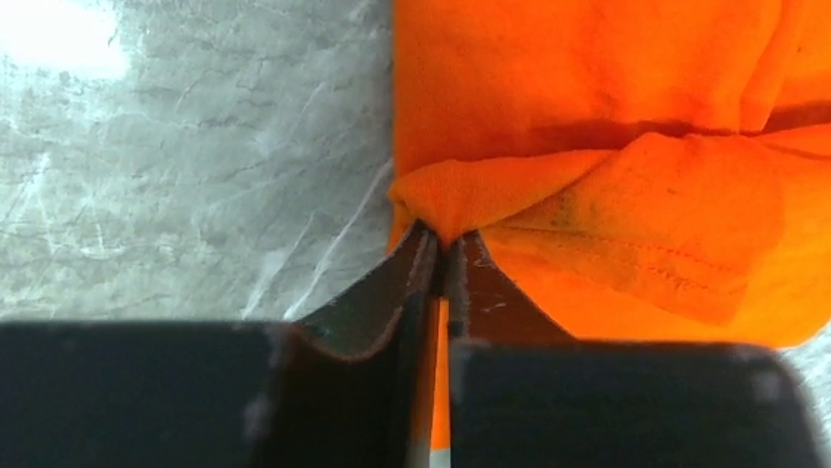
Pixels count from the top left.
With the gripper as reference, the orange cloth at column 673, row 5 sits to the right.
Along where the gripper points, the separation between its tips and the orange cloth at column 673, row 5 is 5.0 centimetres.
